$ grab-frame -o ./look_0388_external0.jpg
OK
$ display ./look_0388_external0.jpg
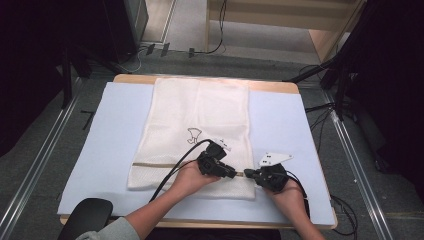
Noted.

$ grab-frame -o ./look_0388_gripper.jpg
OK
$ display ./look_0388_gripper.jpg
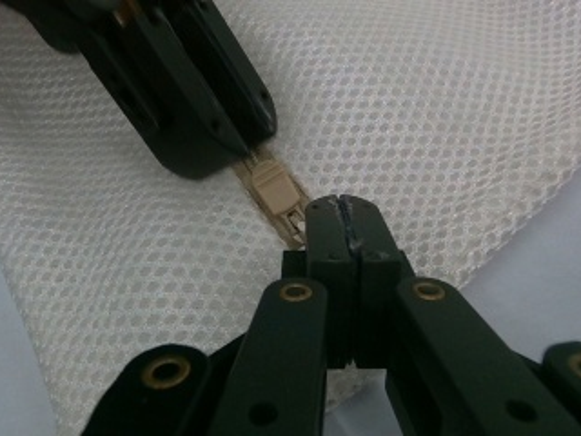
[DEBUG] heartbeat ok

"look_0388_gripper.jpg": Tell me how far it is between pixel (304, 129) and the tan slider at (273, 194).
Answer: 2.6 centimeters
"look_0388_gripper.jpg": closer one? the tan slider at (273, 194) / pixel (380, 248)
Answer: pixel (380, 248)
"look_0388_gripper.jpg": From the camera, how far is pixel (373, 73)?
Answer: 12.1 centimeters
